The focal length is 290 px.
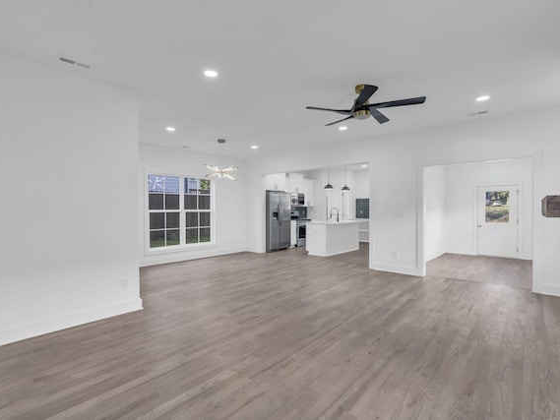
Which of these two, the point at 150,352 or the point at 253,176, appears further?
the point at 253,176

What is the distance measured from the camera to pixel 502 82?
11.6 feet

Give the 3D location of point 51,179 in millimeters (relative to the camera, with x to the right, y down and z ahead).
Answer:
(-2457, -327, 3095)

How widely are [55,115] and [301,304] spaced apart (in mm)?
3699

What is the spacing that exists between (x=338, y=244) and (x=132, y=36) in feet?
22.9

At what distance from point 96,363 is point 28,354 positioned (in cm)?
73

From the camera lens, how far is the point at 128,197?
144 inches

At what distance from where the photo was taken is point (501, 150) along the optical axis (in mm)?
4693

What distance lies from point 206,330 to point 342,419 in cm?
178

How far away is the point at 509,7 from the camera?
2235 mm

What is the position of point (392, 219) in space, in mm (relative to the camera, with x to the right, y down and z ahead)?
(2294, 204, 5954)

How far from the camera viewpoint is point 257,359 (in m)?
2.55

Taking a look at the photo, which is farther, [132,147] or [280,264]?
[280,264]

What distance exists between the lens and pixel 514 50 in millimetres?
2849

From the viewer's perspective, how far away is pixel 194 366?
2446 mm

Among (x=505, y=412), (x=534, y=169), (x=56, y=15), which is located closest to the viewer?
(x=505, y=412)

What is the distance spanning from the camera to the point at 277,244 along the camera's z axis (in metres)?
8.86

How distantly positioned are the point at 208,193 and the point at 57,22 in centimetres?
581

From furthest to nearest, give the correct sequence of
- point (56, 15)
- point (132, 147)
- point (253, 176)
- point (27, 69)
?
point (253, 176)
point (132, 147)
point (27, 69)
point (56, 15)

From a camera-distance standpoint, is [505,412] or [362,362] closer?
[505,412]

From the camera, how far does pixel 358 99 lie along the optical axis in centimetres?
338

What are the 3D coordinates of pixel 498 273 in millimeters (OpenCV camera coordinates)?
(4355, 1278, 5820)

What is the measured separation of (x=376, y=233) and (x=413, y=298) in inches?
80.9
